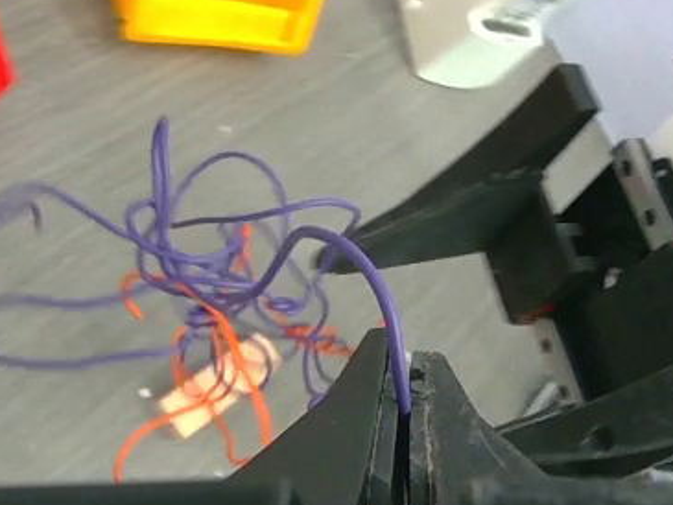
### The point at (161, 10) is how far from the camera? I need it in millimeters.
463 mm

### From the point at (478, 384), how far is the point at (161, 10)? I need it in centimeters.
33.4 cm

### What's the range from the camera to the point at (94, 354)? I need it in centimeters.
43.8 cm

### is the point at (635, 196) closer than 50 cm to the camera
yes

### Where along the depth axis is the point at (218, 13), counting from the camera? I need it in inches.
19.1 in

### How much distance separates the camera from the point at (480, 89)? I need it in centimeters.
67.1 cm

